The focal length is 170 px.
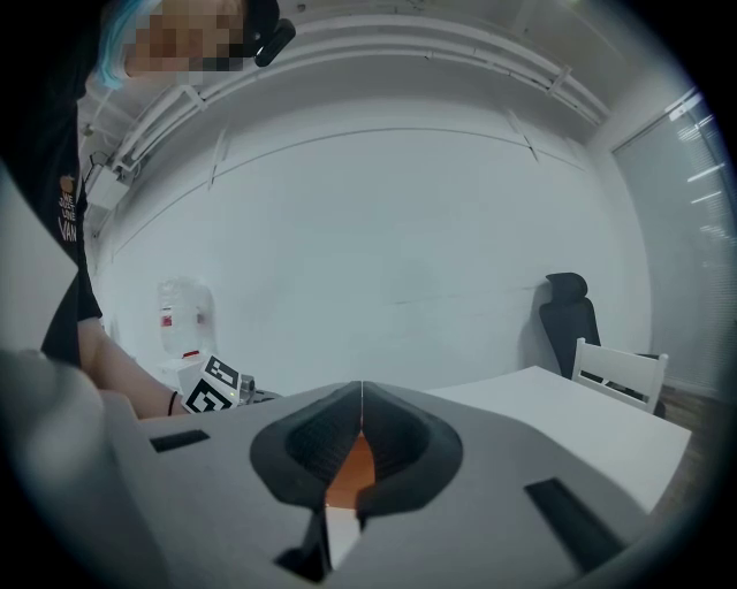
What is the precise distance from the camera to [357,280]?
2.682 ft

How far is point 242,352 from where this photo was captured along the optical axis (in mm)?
841

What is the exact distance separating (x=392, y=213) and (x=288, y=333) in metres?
0.80

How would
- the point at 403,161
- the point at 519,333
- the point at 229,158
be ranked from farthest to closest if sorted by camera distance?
1. the point at 229,158
2. the point at 403,161
3. the point at 519,333

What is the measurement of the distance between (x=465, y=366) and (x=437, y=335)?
0.23 meters

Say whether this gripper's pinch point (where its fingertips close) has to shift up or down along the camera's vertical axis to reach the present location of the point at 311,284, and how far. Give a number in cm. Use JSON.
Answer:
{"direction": "up", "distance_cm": 9.9}

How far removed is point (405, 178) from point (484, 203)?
463 mm

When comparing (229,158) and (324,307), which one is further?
(229,158)

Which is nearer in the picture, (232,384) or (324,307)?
(232,384)

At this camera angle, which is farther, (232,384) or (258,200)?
(258,200)

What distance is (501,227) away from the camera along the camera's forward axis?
79.5cm

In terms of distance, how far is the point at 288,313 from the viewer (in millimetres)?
831

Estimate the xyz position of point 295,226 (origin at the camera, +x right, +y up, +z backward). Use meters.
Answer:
(-0.386, 0.363, -0.851)

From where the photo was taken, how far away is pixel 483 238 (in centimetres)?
79.8

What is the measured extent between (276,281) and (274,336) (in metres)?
0.29

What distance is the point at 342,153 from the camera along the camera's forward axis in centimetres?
86.3

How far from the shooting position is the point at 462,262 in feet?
2.62

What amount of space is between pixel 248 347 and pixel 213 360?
807 mm

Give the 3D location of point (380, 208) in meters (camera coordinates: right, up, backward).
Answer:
(0.064, 0.435, -0.830)

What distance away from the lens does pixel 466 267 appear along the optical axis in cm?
79.5

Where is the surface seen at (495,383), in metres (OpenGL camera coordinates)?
(0.436, -0.307, -0.477)

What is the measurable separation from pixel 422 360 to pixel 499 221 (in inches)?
34.22

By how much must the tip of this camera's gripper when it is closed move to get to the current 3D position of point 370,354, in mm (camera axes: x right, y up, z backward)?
(17, -236, -691)

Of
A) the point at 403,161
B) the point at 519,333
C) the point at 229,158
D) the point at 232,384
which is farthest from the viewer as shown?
the point at 229,158

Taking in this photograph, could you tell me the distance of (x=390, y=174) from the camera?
0.84 metres

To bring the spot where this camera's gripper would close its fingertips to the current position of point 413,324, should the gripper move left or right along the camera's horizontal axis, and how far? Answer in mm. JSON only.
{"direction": "right", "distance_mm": 222}

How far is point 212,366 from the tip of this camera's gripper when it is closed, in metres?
0.23
